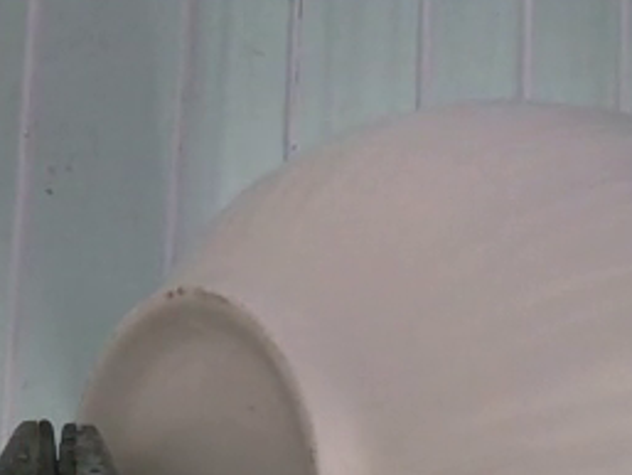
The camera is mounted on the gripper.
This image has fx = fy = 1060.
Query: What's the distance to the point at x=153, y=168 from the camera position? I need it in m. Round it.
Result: 0.23
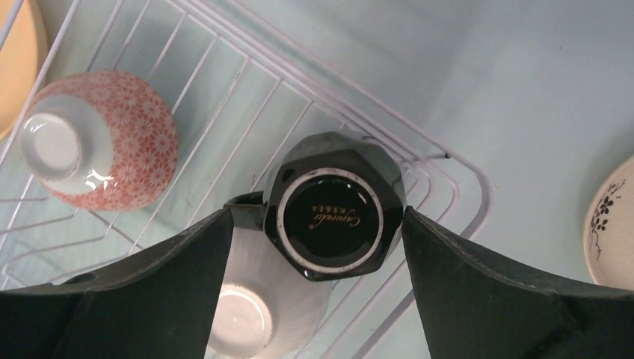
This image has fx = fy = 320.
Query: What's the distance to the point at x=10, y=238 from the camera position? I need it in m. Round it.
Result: 0.32
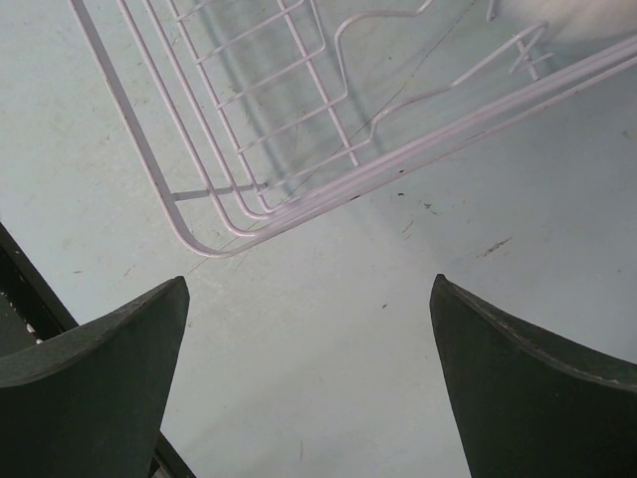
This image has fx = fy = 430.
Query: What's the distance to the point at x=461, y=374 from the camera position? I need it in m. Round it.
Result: 0.12
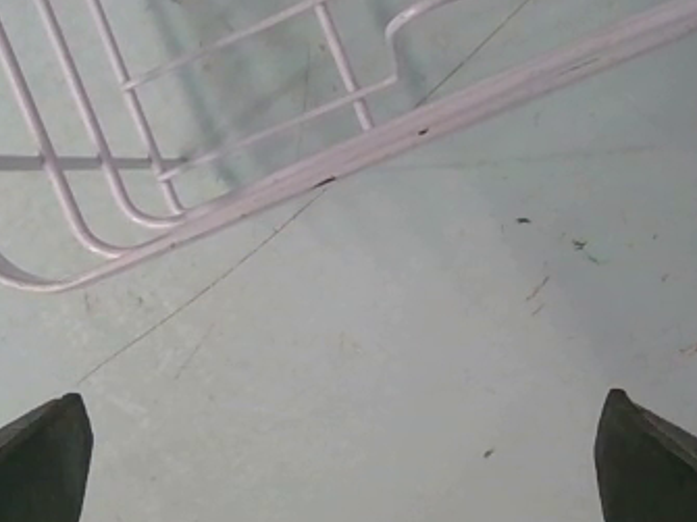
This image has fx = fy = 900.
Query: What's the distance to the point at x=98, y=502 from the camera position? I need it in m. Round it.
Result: 0.30
